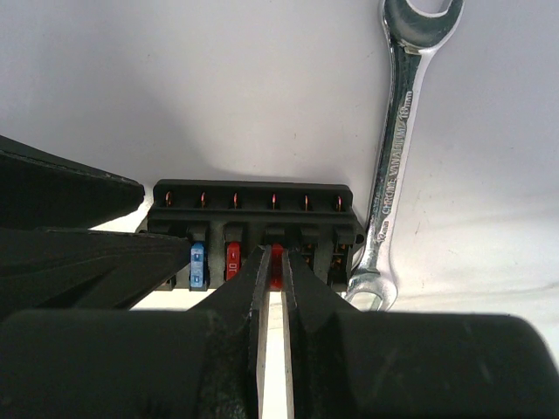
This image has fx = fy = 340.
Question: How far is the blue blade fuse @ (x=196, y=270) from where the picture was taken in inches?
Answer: Somewhere near 5.8 inches.

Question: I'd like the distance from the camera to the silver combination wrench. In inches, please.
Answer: It's roughly 5.6 inches from the lens.

